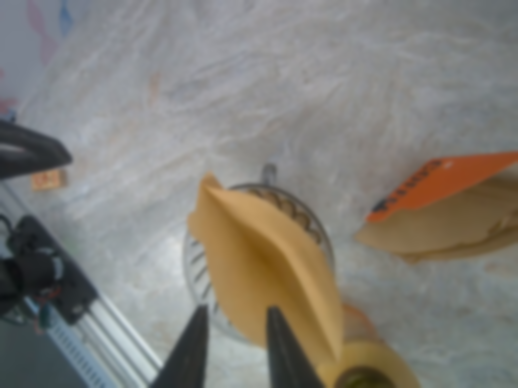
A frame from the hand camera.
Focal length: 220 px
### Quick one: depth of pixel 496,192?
Approx. 225 millimeters.

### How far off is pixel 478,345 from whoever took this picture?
Approx. 305 millimeters.

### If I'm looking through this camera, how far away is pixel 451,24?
Approx. 318 millimeters.

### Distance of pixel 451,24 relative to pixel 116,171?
Approx. 532 millimeters.

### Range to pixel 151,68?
Approx. 353 millimeters.

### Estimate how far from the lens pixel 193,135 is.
Approx. 344 millimeters.

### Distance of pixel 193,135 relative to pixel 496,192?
Approx. 357 millimeters.

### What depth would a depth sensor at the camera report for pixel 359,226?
Approx. 320 millimeters.

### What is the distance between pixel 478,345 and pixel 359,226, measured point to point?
Approx. 193 millimeters.

